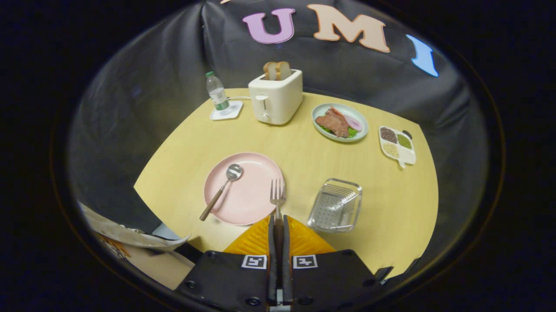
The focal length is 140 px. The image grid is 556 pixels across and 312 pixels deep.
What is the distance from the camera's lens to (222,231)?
0.288m

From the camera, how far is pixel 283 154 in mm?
409

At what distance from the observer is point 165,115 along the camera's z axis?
686 millimetres

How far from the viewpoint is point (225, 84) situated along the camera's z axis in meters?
0.794

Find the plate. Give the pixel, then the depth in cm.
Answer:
(247,203), 32.5 cm

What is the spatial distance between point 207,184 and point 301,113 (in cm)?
43.2

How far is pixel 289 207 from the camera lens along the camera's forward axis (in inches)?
12.49

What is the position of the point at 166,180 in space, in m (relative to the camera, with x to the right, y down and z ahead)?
(-0.409, 0.075, 0.378)

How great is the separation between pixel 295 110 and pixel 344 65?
370mm

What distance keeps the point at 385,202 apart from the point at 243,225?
37.3cm

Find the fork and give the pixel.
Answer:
(277, 197)

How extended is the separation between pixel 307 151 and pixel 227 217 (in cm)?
30.0

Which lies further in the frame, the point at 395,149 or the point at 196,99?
the point at 196,99

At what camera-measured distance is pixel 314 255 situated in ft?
0.216

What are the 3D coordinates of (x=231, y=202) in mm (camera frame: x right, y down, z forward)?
(-124, 118, 327)

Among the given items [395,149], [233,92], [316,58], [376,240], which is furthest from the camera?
[233,92]

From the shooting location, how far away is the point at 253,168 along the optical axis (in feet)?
1.236

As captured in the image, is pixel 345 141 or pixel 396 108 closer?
pixel 345 141

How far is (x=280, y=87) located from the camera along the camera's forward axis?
34.5 centimetres
